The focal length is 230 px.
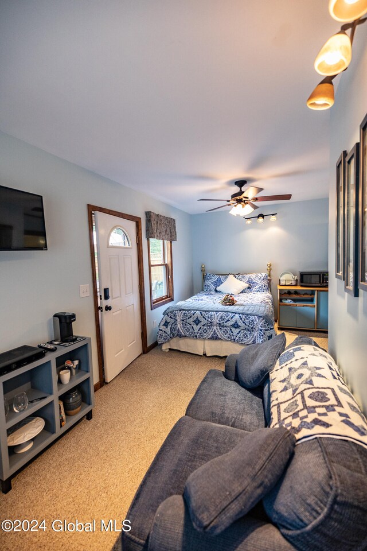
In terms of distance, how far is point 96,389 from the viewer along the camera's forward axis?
2719 mm

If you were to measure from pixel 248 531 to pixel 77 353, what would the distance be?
198cm

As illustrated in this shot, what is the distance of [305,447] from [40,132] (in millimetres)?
2642

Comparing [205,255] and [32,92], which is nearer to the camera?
[32,92]

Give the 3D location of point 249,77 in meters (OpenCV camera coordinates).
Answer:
(0.39, -1.17, 1.36)

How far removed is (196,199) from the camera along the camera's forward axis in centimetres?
420

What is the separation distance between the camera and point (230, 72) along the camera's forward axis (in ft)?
4.31

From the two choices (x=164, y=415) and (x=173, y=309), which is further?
(x=173, y=309)

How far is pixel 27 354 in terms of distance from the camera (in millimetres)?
1720

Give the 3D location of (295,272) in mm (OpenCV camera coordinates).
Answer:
(2412, -68, 4980)

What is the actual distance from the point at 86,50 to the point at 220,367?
10.8ft

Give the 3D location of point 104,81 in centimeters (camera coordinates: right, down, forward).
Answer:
(-46, -114, 136)

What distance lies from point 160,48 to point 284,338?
6.86 feet

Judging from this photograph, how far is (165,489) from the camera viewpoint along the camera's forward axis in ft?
3.34

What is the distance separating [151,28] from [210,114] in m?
0.75

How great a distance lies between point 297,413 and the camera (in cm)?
104

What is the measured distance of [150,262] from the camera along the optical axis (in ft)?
12.8

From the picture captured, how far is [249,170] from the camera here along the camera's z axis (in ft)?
9.52

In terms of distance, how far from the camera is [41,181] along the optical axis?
2146 mm

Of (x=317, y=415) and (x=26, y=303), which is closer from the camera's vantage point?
(x=317, y=415)

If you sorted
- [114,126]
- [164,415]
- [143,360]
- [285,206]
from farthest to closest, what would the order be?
[285,206]
[143,360]
[164,415]
[114,126]

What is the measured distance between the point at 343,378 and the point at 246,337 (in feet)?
5.99

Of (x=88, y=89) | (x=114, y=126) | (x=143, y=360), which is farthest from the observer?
(x=143, y=360)
